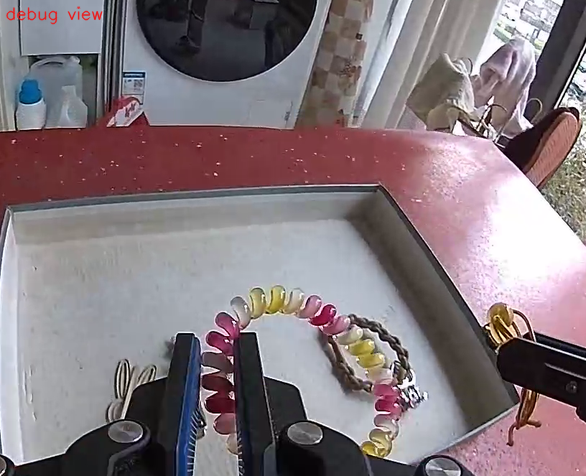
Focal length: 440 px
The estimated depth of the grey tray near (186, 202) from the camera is 30 centimetres.
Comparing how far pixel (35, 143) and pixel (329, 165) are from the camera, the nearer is pixel (35, 143).
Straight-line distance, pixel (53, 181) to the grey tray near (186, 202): 12 centimetres.
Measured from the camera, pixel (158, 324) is 25 centimetres away.
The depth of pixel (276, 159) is 42 centimetres.
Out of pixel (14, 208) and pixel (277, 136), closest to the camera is pixel (14, 208).
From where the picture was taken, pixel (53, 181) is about 32 centimetres away.
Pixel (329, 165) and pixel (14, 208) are 29 centimetres apart.
